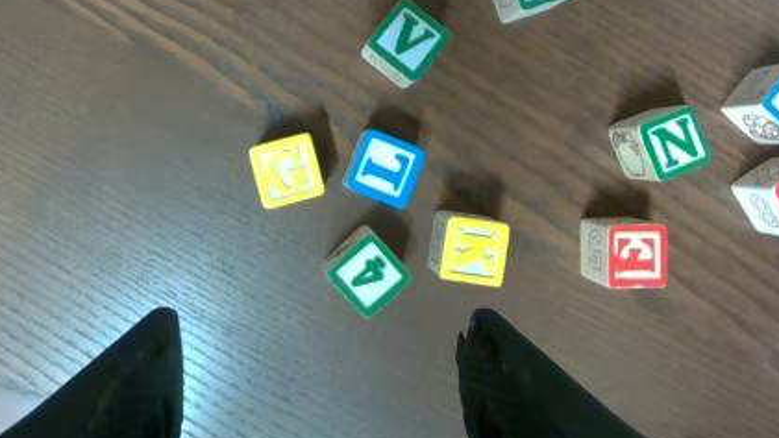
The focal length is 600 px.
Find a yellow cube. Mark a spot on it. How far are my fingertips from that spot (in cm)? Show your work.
Where the fingertips would meet: at (311, 344), depth ≈ 9.5 cm
Yellow cube: at (289, 183), depth ≈ 28.3 cm
Forward = object depth - fingertip depth = 28.3 - 9.5 = 18.8 cm
Right of the fingertips ≈ -1.2 cm
Down from the fingertips ≈ -0.9 cm
Total distance = sqrt(forward^2 + right^2 + down^2) = sqrt(18.8^2 + (-1.2)^2 + (-0.9)^2) = 18.9 cm
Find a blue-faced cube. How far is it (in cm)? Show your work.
Pixel: (389, 159)
Edges: (352, 156), (416, 180)
Size in the image = sqrt((416 - 352)^2 + (180 - 156)^2) = 68 px
Physical size ≈ 3.2 cm
Distance = focal length * physical size / size in the image = 600 * 3.2 / 68 = 28.2 cm
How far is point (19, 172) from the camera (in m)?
0.310
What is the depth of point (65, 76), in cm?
31.2
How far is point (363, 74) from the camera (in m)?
0.316
